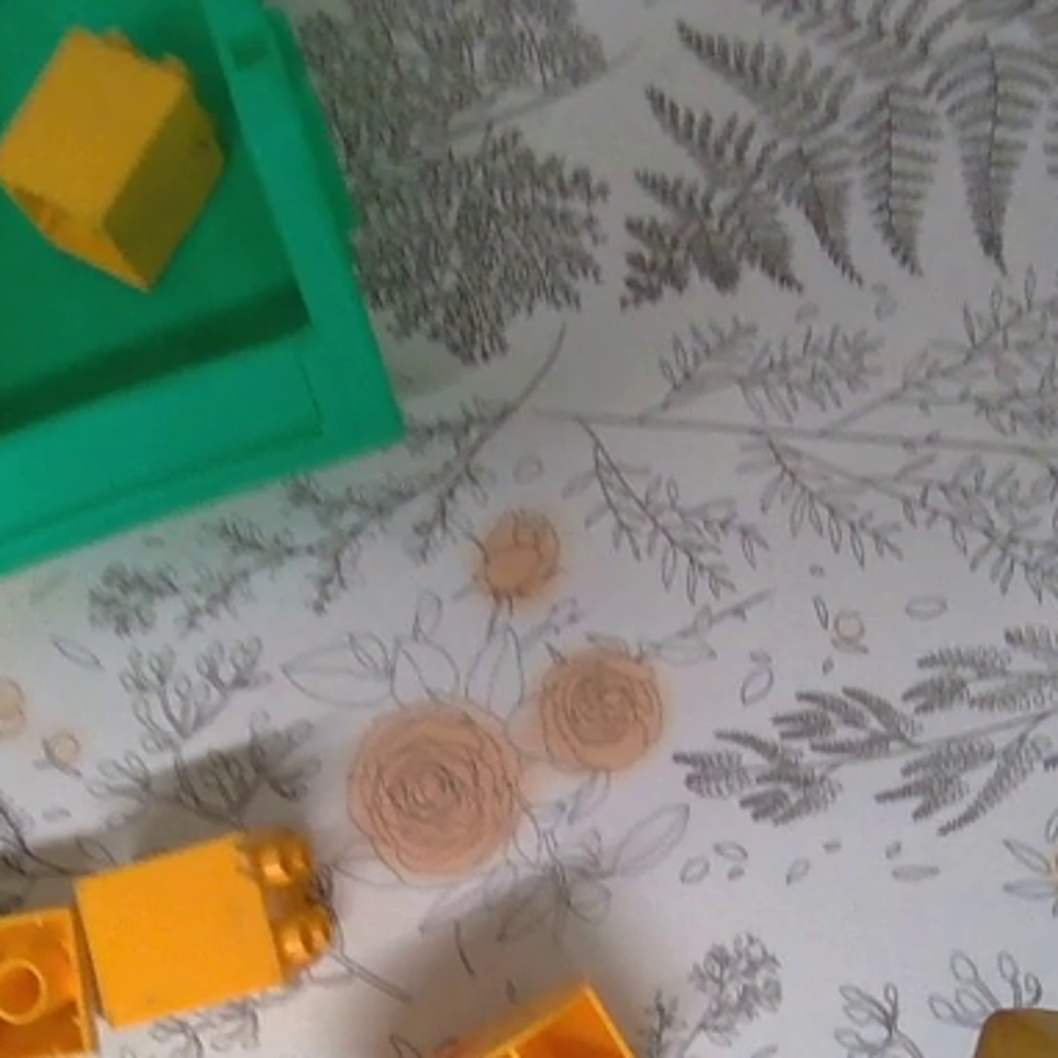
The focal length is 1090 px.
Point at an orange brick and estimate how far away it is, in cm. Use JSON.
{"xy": [103, 153], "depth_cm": 23.5}
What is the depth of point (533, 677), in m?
0.24
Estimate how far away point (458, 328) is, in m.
0.26
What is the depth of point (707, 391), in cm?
24.5
